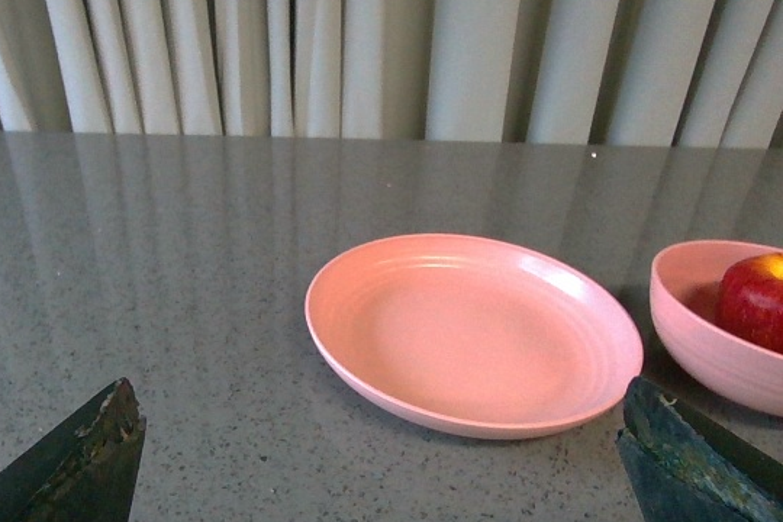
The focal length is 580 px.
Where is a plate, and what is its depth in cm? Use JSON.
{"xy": [471, 332], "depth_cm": 36.6}
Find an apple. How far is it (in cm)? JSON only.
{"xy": [754, 302], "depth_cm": 31.4}
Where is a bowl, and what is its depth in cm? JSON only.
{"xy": [703, 345], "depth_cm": 28.9}
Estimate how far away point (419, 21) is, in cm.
68.3
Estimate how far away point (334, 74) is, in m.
0.686
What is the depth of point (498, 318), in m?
0.381
